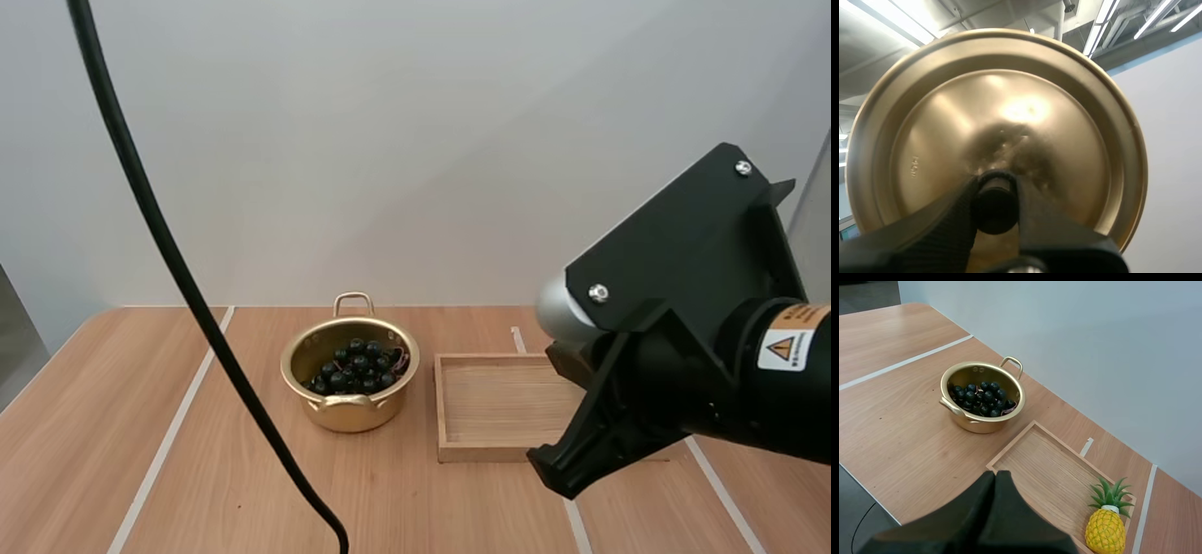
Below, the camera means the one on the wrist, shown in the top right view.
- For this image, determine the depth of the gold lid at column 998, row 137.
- 13.7 centimeters.
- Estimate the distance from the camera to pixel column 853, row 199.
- 12.6 centimeters.
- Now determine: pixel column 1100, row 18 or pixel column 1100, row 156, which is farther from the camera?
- Pixel column 1100, row 18.
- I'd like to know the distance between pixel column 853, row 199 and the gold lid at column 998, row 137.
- 9.1 centimeters.
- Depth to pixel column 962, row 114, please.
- 13.5 centimeters.
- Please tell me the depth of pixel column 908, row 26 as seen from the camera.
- 165.3 centimeters.
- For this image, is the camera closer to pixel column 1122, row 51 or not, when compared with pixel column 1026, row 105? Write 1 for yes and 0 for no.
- 0
